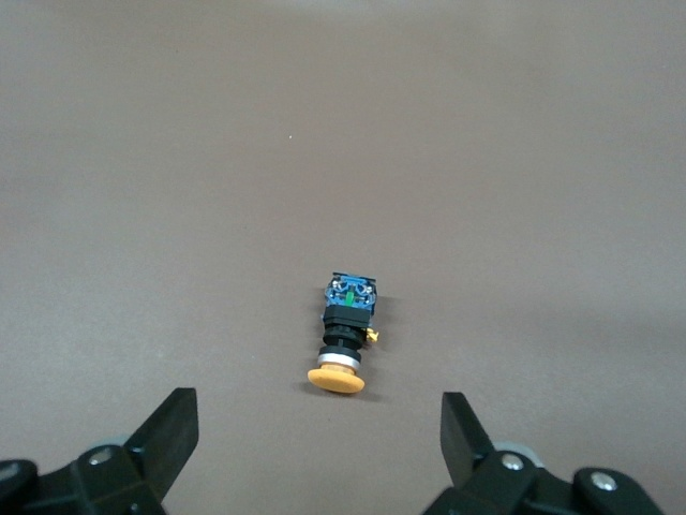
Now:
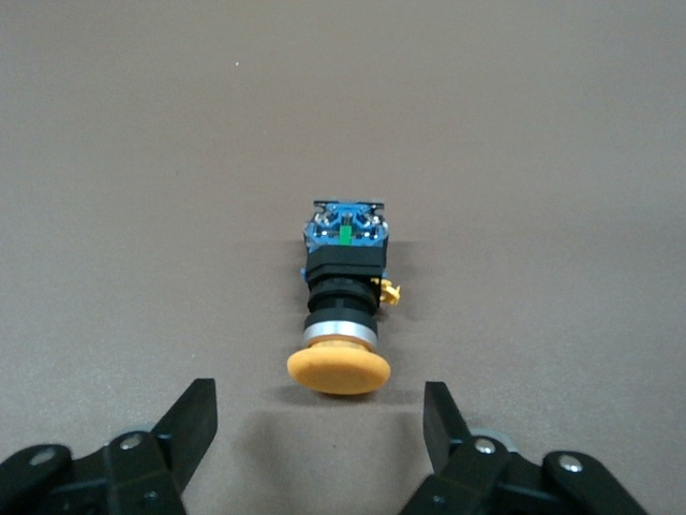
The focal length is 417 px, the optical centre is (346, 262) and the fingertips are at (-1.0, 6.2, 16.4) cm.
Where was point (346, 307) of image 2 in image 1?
[344, 346]
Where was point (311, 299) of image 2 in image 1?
[324, 336]
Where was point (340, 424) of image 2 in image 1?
[334, 407]
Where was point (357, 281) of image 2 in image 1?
[352, 329]
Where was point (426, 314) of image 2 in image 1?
[393, 348]
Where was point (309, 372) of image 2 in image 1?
[319, 380]
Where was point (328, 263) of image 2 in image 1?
[336, 316]
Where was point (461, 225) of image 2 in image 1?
[426, 290]
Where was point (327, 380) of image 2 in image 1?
[328, 385]
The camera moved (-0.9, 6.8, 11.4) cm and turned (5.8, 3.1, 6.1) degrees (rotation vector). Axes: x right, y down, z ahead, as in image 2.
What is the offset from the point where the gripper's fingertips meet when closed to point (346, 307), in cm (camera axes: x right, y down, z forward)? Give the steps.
Same point in image 1: (344, 346)
Lens distortion: small
Without the rotation = (344, 346) rotated by (-5.8, -3.1, -6.1) degrees = (333, 392)
Disparity in y = 392 - 307 = 85 px
Pixels from centre = 392 - 262 = 130 px
Depth = (focal length * move down - pixels from centre * move ahead) / disparity = (417 * 6.8 - 130 * 11.4) / 85 = (2835.6 - 1482) / 85 = 1353.6 / 85 = 15.9 cm
Right of the camera = (x - centre x) * depth / focal length = (346 - 346) * 15.9 / 417 = 0.0 cm
Down from the camera = (y - centre y) * depth / focal length = (307 - 262) * 15.9 / 417 = 1.7 cm
Offset = (right, down, depth) - fingertips = (0.0, 1.7, 15.9) - (-1.0, 6.2, 16.4) = (1.0, -4.5, -0.5) cm
Would the fingertips close on that exact spot? no
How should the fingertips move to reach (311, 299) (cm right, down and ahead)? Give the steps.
Same point in image 1: (324, 336)
Lens distortion: small
Without the rotation = (324, 336) rotated by (-5.8, -3.1, -6.1) degrees = (311, 384)
Disparity in y = 384 - 299 = 85 px
Pixels from centre = 384 - 262 = 122 px
Depth = (focal length * move down - pixels from centre * move ahead) / disparity = (417 * 6.8 - 122 * 11.4) / 85 = (2835.6 - 1390.8) / 85 = 1444.8 / 85 = 17.0 cm
Right of the camera = (x - centre x) * depth / focal length = (311 - 346) * 17.0 / 417 = -1.4 cm
Down from the camera = (y - centre y) * depth / focal length = (299 - 262) * 17.0 / 417 = 1.5 cm
Offset = (right, down, depth) - fingertips = (-1.4, 1.5, 17.0) - (-1.0, 6.2, 16.4) = (-0.4, -4.7, 0.6) cm
Would the fingertips close on that exact spot? no
